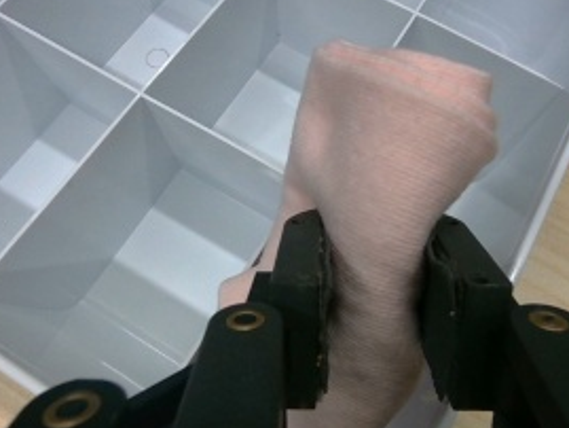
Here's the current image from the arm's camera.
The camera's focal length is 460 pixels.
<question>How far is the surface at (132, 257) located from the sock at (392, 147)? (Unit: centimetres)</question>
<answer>14.3 centimetres</answer>
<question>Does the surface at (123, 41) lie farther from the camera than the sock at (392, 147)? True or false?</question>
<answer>true</answer>
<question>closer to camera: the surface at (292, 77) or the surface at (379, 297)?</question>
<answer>the surface at (379, 297)</answer>
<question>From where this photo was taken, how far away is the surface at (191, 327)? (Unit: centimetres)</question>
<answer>18.2 centimetres</answer>
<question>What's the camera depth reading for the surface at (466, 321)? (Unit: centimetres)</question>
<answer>7.0 centimetres</answer>
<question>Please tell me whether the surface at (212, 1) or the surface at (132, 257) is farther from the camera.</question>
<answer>the surface at (212, 1)</answer>
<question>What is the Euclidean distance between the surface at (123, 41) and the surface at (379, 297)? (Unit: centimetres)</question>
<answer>19.6 centimetres</answer>
